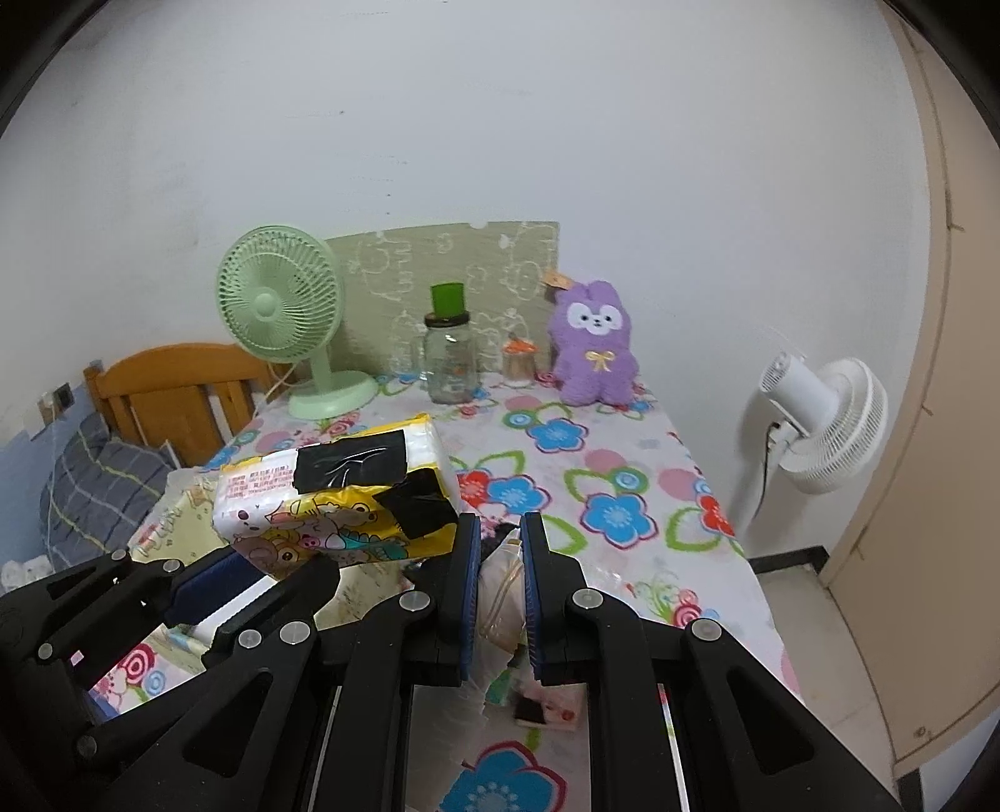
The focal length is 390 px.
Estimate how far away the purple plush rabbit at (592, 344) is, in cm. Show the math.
Real size ≈ 12.1 cm
Endpoints: (556, 348), (629, 341)
Apparent size = √((629 − 556)² + (348 − 341)²) = 73 px
Distance from the camera = focal length × real size / apparent size = 390 × 12.1 / 73 = 64.6 cm
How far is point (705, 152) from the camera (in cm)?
50.0
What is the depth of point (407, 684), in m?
0.065
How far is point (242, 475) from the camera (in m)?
0.097
